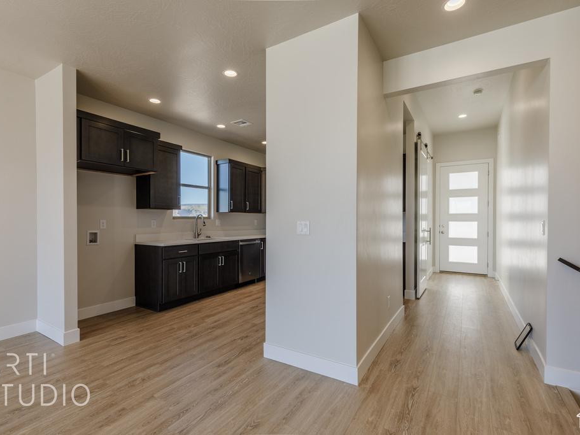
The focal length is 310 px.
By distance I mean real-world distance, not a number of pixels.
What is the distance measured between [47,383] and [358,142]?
2.84 meters

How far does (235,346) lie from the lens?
2876mm

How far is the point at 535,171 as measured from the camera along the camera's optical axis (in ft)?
8.90

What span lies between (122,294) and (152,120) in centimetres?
245

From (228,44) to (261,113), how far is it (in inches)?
67.1

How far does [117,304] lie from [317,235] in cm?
309

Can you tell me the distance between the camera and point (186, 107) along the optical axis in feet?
13.1

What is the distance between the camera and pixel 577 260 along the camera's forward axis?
218 centimetres

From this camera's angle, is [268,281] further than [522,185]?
No

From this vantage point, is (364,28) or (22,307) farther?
(22,307)

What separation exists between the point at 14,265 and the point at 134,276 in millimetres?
1370

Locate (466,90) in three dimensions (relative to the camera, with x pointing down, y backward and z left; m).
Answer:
(-1.72, -4.31, -2.40)

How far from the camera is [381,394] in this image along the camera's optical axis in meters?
2.12

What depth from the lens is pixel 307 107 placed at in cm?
248

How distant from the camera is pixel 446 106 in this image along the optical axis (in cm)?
494

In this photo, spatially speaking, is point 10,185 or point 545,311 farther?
point 10,185

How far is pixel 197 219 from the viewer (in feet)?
16.9

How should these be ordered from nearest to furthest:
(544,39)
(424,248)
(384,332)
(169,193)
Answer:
(544,39)
(384,332)
(169,193)
(424,248)

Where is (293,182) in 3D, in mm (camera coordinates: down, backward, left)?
(-288, -2552, -27)

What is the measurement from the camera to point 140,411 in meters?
1.88

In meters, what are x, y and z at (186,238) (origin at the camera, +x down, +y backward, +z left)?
(0.34, -4.89, 1.66)

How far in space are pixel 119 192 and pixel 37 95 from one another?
1.33m

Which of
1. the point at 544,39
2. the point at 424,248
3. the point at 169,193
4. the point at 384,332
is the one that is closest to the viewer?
the point at 544,39
